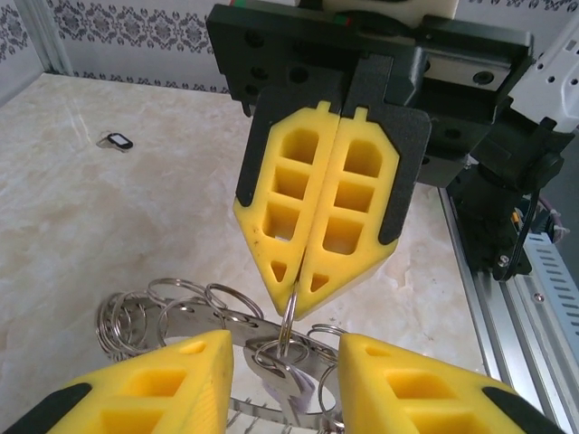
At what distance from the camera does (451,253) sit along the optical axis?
0.425m

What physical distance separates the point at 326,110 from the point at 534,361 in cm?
36.7

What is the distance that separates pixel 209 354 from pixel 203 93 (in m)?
0.643

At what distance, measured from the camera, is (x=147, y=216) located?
43.7 cm

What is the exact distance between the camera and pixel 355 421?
7.5 centimetres

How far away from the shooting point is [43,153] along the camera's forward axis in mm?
509

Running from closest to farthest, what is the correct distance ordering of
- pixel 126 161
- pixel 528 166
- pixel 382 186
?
1. pixel 382 186
2. pixel 528 166
3. pixel 126 161

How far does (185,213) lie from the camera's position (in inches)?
17.45

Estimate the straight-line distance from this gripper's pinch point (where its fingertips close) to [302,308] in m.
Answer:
0.016

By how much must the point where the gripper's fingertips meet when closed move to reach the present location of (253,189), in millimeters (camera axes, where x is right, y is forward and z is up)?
(-10, 14, 44)

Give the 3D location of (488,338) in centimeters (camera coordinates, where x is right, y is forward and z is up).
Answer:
(20.4, 35.2, -11.9)

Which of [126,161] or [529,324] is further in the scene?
[126,161]

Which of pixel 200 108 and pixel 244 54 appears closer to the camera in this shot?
pixel 244 54

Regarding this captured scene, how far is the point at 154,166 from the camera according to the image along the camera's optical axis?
503mm

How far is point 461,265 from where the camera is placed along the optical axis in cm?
41.4

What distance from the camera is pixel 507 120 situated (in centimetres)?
37.3

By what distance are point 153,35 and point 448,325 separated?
69.6cm

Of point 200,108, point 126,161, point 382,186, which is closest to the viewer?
point 382,186

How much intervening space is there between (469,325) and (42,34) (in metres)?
0.864

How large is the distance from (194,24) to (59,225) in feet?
1.464

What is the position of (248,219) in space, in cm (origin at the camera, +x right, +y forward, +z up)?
(-1.1, 10.8, 0.0)

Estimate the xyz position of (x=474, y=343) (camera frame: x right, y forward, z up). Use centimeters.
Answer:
(18.8, 34.8, -12.1)

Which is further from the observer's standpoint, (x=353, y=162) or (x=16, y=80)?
(x=16, y=80)

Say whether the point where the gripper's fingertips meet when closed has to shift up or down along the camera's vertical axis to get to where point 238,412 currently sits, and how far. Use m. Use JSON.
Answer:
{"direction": "down", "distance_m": 0.125}

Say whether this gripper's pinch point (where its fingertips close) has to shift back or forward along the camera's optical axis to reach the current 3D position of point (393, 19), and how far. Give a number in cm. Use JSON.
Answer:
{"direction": "forward", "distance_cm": 2.1}

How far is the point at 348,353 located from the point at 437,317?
1.067 ft

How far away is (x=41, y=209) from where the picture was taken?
17.11 inches
